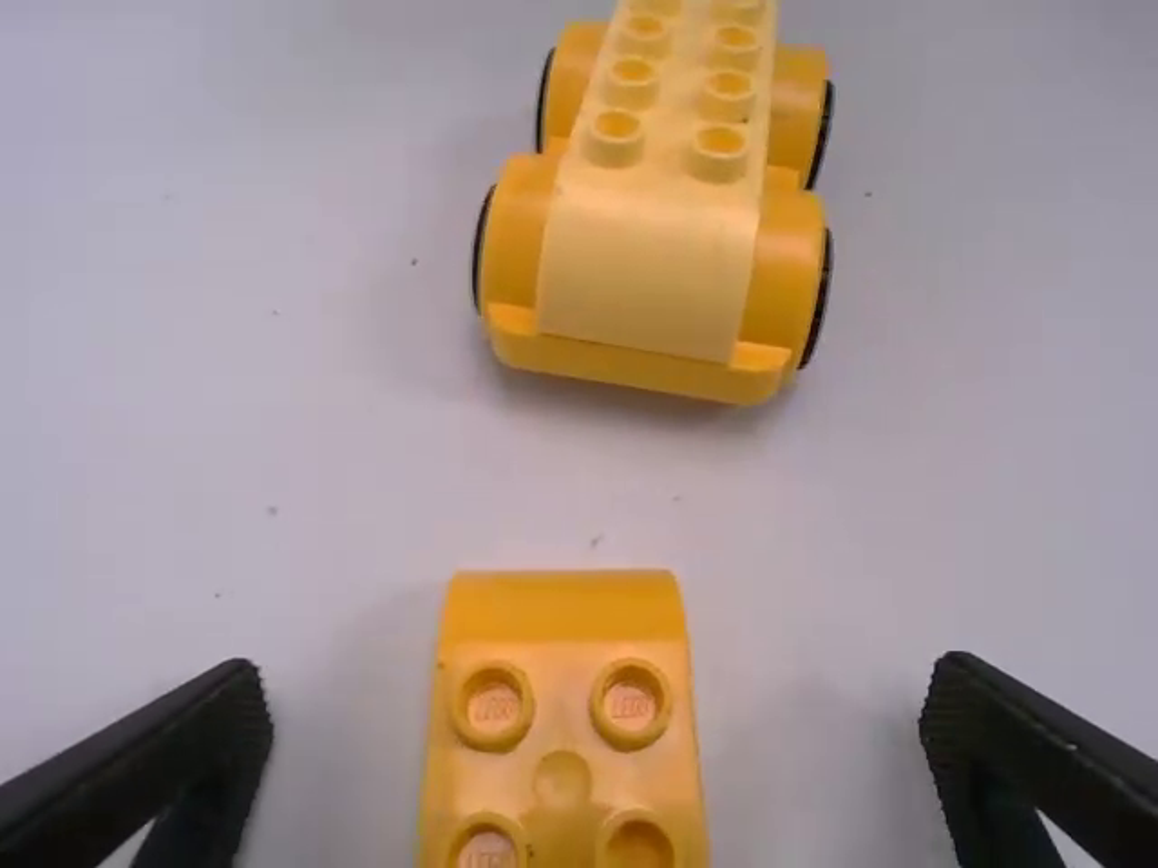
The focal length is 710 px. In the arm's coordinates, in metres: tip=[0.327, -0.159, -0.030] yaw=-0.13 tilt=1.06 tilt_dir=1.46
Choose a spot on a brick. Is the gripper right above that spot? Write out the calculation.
Brick: at (560, 722)
Where the gripper would land: (598, 696)
Offset right in the image: about -0.004 m
Offset up in the image: about -0.006 m
Image right, in the arm's axes = (cos(yaw), sin(yaw)) = (cos(-0.13), sin(-0.13)) = (0.992, -0.130)
Image up, in the arm's axes = (-sin(yaw), cos(yaw)) = (0.130, 0.992)
Move = offset right * image right + offset up * image up = -0.004 * (0.992, -0.130) + (-0.006) * (0.130, 0.992) = (-0.005, -0.005) m
New position = tip + move = (0.327, -0.159) + (-0.005, -0.005) = (0.322, -0.164) m
Distance to move = sqrt((-0.005)^2 + (-0.005)^2) = 0.007 m
Lined up (within 0.02 m)? 0.007 < 0.02, so yes
